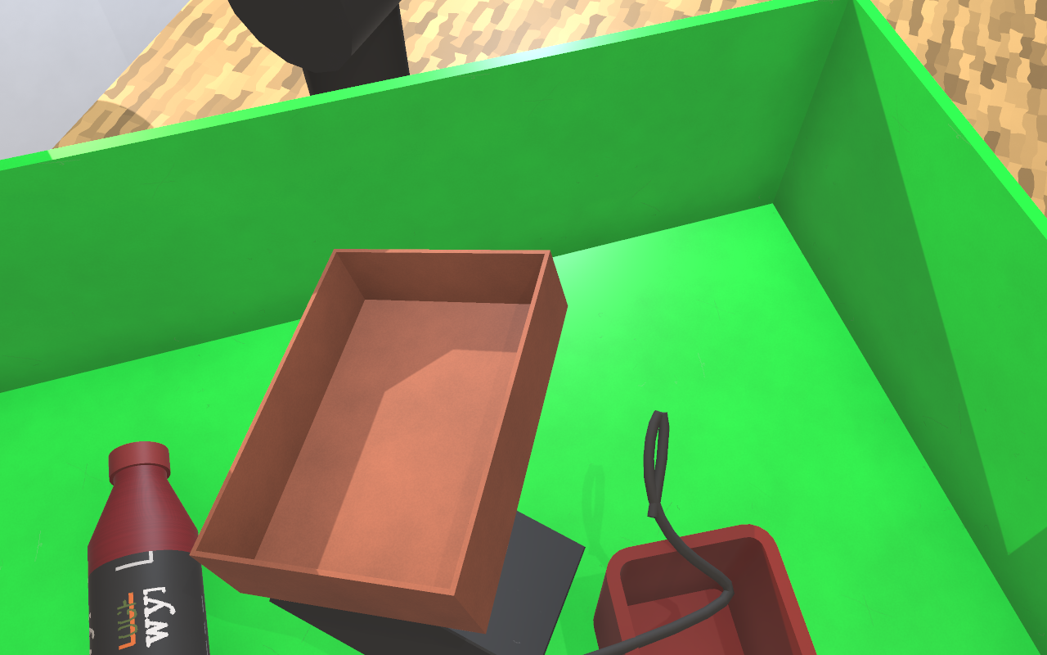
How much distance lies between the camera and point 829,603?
438mm

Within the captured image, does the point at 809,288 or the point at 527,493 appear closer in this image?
the point at 527,493

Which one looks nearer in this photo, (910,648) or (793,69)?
(910,648)

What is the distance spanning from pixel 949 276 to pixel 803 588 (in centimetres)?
17.6

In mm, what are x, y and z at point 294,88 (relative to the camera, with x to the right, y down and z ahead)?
(-177, -184, 649)

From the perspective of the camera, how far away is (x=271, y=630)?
1.419 ft

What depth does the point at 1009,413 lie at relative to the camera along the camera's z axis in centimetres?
40.2

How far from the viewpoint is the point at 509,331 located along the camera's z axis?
1.303 feet

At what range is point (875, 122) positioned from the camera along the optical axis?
0.446 meters

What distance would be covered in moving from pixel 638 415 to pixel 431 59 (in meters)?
0.343

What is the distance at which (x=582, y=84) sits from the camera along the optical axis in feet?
1.435

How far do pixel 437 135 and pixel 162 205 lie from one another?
0.466ft

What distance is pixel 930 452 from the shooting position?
47.3 cm

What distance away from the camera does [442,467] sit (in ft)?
1.180

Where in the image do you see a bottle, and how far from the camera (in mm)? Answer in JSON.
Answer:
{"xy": [145, 563], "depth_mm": 400}

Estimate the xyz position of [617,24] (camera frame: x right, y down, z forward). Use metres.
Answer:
(0.077, -0.247, 0.686)

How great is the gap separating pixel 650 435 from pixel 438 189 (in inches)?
7.52

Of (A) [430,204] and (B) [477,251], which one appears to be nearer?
(B) [477,251]
